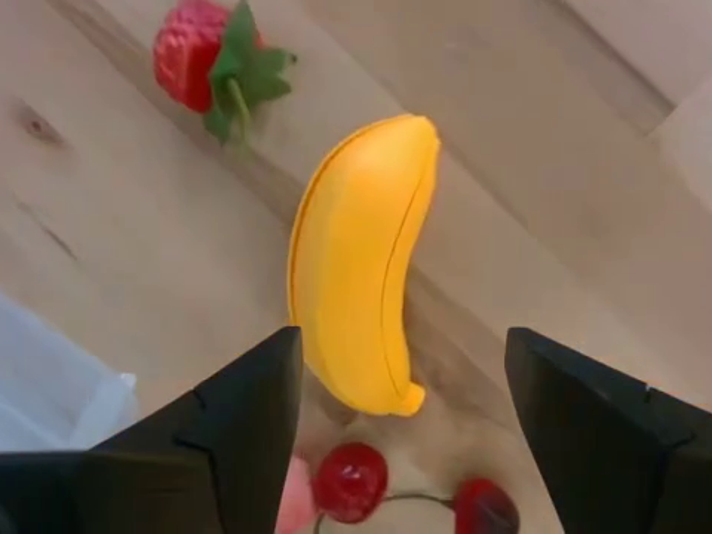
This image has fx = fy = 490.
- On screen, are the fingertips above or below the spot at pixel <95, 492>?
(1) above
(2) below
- 1
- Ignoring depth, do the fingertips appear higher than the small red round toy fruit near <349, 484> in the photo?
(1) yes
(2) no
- 1
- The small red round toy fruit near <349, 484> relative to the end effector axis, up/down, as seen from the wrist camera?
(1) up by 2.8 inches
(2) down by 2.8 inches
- 2
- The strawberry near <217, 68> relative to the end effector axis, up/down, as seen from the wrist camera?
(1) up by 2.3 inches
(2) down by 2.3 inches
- 1
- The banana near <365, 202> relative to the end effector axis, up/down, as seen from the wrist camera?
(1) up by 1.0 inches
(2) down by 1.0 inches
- 1
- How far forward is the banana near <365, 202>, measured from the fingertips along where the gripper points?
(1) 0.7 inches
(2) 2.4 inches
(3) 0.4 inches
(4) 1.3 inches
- 4
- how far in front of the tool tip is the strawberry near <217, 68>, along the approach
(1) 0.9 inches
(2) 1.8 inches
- 2
